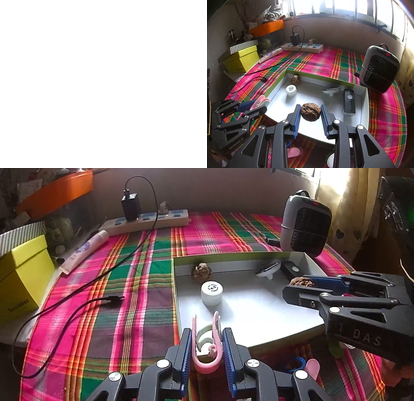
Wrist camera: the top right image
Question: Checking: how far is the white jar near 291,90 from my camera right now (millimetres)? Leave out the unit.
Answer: 198

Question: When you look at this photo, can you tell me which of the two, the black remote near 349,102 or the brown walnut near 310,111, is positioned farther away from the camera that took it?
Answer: black remote

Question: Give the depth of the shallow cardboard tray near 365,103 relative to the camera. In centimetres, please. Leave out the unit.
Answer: 15.1

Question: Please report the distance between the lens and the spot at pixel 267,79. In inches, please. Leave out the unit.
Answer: 10.3

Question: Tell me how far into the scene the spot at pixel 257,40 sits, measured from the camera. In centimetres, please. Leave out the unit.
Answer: 37.1

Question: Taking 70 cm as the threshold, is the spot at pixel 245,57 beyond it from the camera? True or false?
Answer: False

